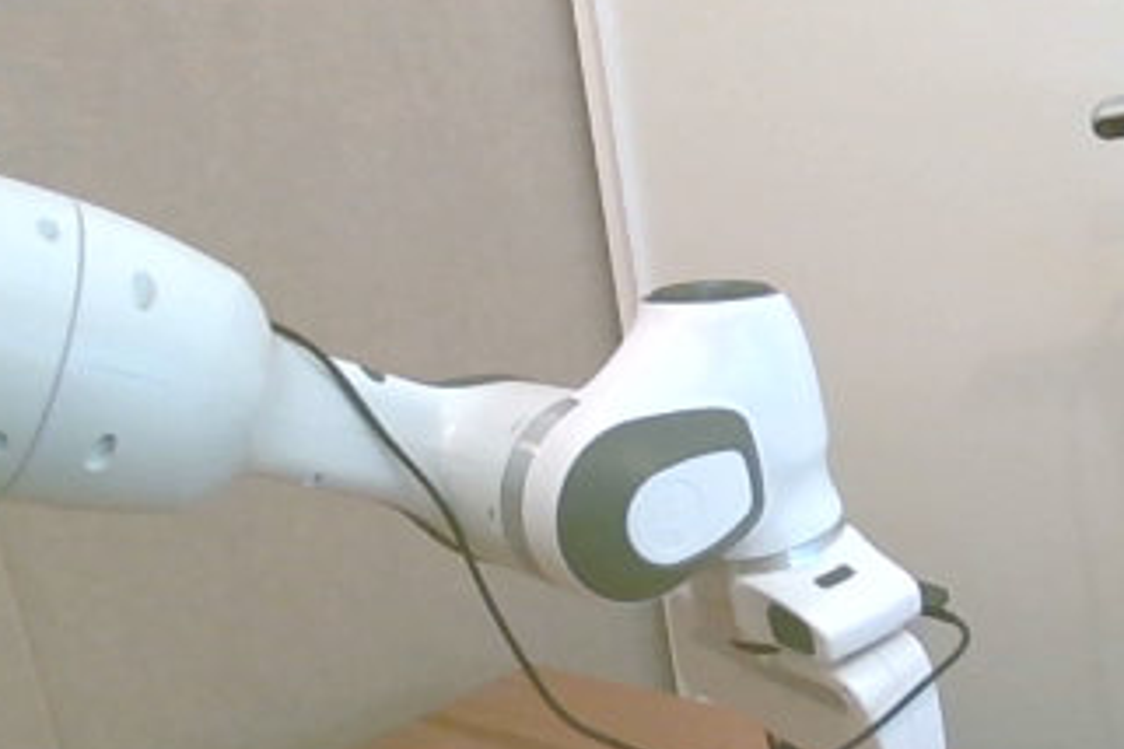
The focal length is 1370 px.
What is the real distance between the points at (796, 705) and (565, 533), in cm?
18.9
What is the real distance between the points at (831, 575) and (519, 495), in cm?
16.2
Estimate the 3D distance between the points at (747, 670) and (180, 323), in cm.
38.1
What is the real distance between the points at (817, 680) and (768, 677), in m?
0.044
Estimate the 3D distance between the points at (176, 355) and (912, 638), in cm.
36.7
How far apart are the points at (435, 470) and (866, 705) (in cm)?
23.9
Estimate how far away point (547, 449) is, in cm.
61.3
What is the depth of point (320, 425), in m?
0.624
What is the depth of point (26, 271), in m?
0.436
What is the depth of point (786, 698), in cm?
73.3
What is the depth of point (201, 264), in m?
0.485
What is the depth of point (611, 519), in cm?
59.8
